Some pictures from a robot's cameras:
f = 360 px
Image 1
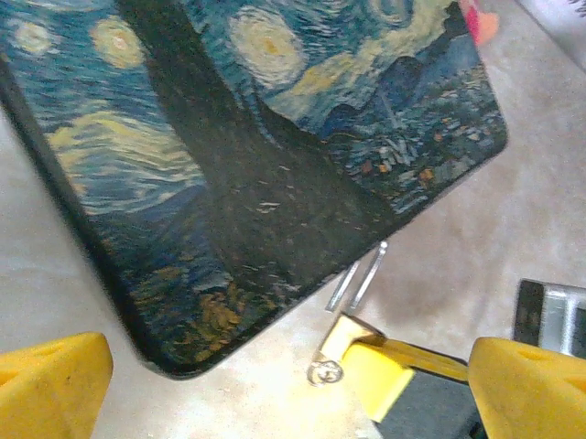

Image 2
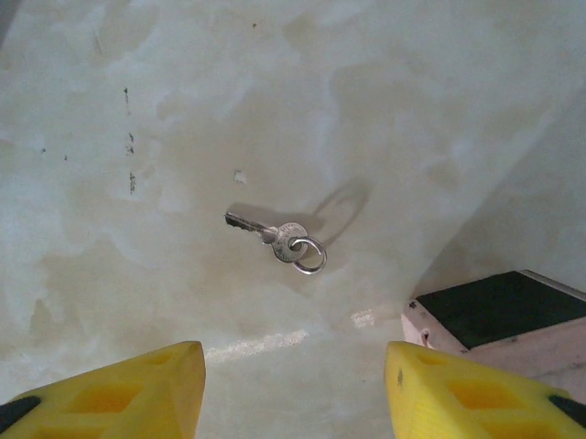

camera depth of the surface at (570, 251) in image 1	45.3cm
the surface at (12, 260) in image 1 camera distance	15.4cm
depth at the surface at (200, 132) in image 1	12.0cm
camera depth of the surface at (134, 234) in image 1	10.8cm
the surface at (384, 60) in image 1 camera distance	17.1cm
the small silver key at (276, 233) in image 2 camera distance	14.2cm
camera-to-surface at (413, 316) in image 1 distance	28.1cm
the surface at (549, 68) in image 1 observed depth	50.4cm
